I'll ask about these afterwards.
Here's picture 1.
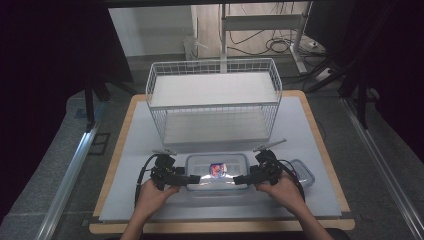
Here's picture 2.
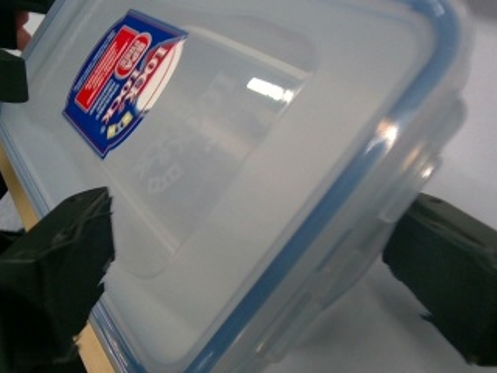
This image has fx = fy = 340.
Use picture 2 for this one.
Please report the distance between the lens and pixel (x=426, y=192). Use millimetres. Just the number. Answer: 133
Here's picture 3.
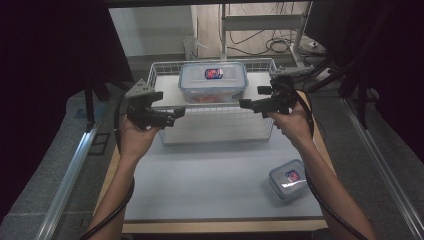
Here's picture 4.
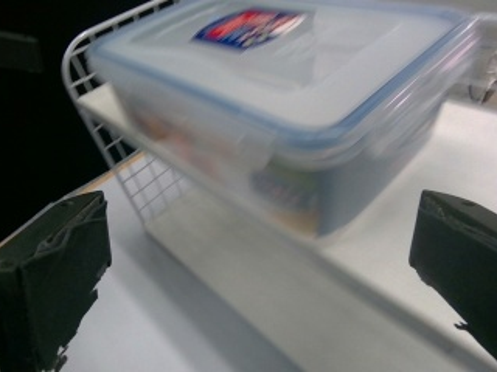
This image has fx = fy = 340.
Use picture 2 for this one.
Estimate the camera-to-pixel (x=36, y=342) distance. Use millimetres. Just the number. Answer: 61
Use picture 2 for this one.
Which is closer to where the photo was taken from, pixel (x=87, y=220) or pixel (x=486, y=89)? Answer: pixel (x=87, y=220)
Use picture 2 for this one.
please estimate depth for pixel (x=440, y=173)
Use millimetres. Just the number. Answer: 133
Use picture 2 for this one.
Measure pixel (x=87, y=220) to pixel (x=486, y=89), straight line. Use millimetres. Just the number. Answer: 148
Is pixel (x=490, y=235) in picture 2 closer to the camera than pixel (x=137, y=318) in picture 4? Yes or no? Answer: Yes.
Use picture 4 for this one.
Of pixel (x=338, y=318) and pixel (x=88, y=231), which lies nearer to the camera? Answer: pixel (x=88, y=231)
